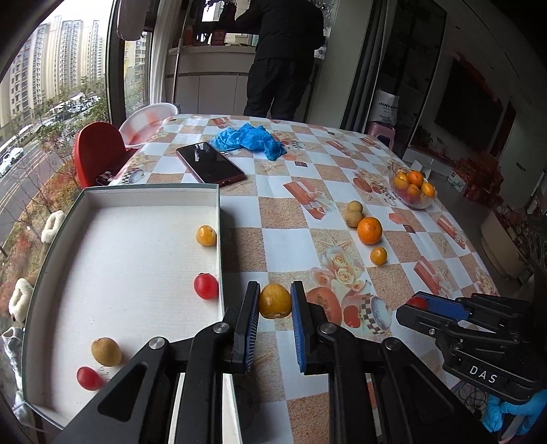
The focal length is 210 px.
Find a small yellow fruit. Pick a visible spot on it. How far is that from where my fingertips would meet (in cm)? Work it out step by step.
Where the fingertips would meet: at (275, 288), depth: about 13.1 cm
Small yellow fruit: at (275, 301), depth: about 11.1 cm
Ahead = object depth - fingertip depth = 11.1 - 13.1 = -2.0 cm
Right of the fingertips: about 0.0 cm
Down from the fingertips: about 0.2 cm
Total distance = sqrt(ahead^2 + right^2 + down^2) = sqrt((-2.0)^2 + 0.0^2 + 0.2^2) = 2.0 cm
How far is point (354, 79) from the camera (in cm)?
121.3
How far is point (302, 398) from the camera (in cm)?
13.6
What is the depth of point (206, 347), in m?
0.067
